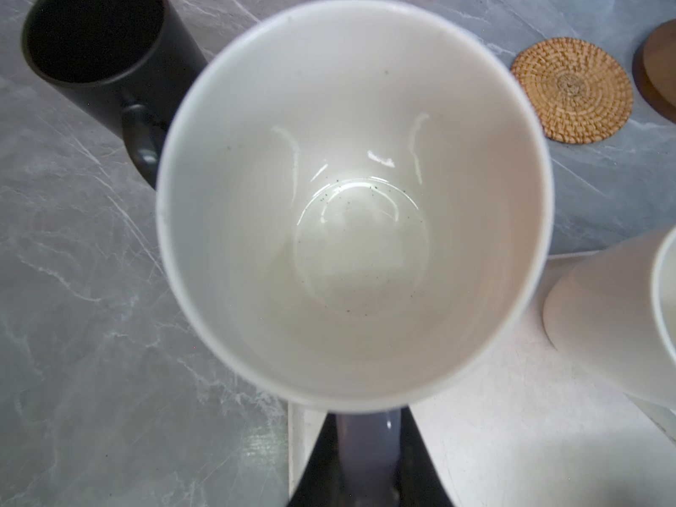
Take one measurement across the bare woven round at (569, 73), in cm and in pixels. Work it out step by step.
Physical size ~ 10.5 cm
Opposite edges: (550, 38), (604, 138)
Apparent size = sqrt((604 - 550)**2 + (138 - 38)**2) = 114 px
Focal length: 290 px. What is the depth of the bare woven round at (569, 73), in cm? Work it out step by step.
Distance = focal length * physical size / apparent size = 290 * 10.5 / 114 = 26.7 cm
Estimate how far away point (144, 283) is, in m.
0.226
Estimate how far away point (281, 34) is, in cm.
6.4
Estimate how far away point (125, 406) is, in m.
0.204
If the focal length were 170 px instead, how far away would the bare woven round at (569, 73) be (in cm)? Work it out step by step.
Distance = focal length * physical size / apparent size = 170 * 10.5 / 114 = 15.7 cm
